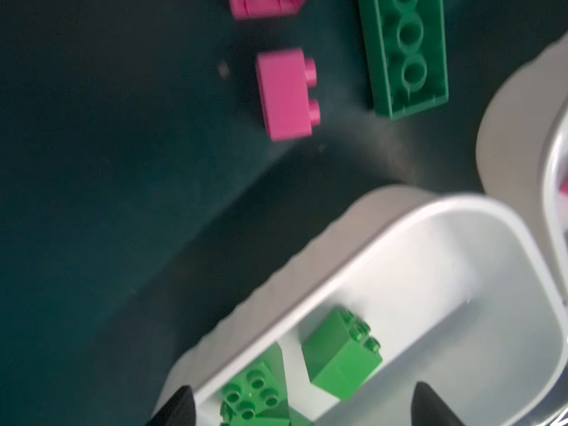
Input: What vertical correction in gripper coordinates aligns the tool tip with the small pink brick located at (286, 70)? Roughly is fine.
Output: Up by 3 in.
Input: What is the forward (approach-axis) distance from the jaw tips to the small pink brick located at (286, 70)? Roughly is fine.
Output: 3 in.
